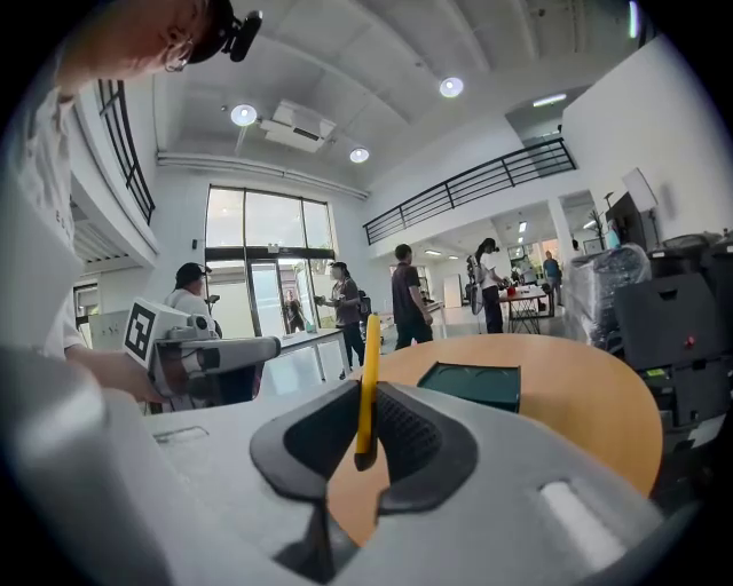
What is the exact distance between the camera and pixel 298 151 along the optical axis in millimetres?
3839

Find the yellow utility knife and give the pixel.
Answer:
(368, 367)

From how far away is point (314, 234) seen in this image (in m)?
4.633

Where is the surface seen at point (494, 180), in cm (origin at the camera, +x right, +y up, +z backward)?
(279.9, 250.6, -293.8)

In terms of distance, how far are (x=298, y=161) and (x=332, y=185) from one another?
118.7cm

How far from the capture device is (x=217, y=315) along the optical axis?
2.908m

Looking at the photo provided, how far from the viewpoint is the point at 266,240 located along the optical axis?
12.171ft

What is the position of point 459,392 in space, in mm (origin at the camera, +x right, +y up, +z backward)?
(209, -228, -337)

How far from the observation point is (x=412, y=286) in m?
1.705

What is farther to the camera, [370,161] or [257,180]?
[370,161]

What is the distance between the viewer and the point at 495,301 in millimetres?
2076

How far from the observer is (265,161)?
321.7cm

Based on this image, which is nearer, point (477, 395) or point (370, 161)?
point (477, 395)

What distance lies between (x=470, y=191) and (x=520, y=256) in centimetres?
418.0

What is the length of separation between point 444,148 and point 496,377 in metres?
5.322

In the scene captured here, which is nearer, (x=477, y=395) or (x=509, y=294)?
(x=477, y=395)

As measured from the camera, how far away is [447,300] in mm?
6853

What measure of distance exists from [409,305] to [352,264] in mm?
3547
